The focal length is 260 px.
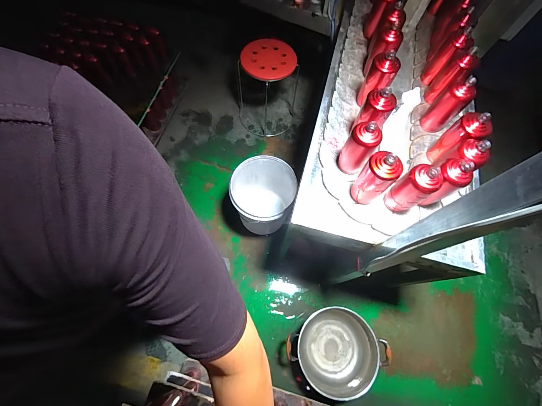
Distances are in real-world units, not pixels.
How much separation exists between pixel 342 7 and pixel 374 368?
1562 millimetres

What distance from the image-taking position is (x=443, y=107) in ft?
2.66

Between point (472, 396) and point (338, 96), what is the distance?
1494mm

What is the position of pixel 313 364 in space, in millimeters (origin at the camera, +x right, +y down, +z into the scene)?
(183, 700, 1108)

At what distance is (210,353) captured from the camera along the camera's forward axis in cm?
24.3

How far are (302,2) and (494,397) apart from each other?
2078 millimetres

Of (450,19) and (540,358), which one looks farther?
(540,358)

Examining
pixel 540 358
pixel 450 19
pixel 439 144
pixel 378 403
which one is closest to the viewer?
pixel 439 144

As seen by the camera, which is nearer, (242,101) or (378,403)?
(378,403)

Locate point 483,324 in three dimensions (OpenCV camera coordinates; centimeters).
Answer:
(109.9, 63.0, 132.5)

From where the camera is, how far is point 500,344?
1300 millimetres

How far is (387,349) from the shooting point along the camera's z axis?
107.3 cm

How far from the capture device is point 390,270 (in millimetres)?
1079

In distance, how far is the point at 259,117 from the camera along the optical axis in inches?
70.84

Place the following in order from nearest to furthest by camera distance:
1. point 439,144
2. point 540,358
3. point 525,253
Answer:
point 439,144 → point 540,358 → point 525,253

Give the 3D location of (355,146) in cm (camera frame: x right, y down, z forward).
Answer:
(24.2, -16.2, 72.8)

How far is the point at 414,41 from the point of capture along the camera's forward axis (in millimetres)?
1099

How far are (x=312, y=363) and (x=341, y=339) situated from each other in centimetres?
17.1

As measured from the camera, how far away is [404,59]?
102.5cm

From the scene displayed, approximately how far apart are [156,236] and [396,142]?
89.8cm

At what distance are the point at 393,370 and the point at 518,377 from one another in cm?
62.9

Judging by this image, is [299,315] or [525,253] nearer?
[299,315]

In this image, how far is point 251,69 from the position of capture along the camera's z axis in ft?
4.63
